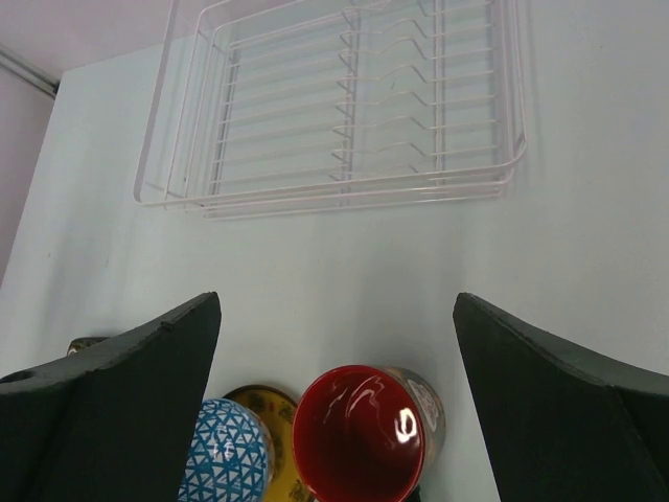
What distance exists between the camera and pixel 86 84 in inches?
29.40

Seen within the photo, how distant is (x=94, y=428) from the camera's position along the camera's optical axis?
7.5cm

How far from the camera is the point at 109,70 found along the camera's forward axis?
0.729m

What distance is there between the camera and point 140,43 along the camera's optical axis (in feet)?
2.271

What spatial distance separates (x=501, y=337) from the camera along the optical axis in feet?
0.353

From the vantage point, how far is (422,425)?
282 millimetres

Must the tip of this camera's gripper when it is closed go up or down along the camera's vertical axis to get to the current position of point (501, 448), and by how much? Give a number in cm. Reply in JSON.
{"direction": "down", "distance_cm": 3.5}

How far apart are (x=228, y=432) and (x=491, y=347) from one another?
0.329 metres

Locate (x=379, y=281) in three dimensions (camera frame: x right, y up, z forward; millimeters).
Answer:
(43, -30, 438)

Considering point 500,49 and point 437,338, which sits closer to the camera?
point 437,338

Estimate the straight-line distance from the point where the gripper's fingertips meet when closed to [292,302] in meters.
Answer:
0.328

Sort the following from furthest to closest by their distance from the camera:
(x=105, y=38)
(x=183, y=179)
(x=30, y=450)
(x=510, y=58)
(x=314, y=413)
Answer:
1. (x=105, y=38)
2. (x=183, y=179)
3. (x=510, y=58)
4. (x=314, y=413)
5. (x=30, y=450)

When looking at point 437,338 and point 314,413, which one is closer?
point 314,413

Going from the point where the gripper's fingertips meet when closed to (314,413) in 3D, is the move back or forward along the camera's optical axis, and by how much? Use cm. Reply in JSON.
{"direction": "forward", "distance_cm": 18.8}

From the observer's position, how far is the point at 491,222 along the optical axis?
0.409 meters

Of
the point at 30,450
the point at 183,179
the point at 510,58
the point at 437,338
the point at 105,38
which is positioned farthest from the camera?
the point at 105,38

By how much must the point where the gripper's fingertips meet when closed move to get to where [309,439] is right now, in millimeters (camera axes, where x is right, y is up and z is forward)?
(-23, -134, 182)

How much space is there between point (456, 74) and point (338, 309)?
0.298m

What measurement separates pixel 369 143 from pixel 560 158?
0.673 feet

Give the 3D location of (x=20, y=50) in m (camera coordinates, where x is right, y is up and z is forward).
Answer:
(-0.576, 0.367, 0.732)

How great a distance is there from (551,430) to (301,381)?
383 millimetres

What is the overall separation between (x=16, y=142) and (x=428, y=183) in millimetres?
789

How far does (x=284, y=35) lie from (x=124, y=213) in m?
0.355

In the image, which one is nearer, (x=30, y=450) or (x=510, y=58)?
(x=30, y=450)

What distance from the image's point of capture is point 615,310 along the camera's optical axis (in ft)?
1.148

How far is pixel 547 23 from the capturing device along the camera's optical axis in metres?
0.440

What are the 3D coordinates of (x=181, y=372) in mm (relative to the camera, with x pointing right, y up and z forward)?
(-45, -33, 115)
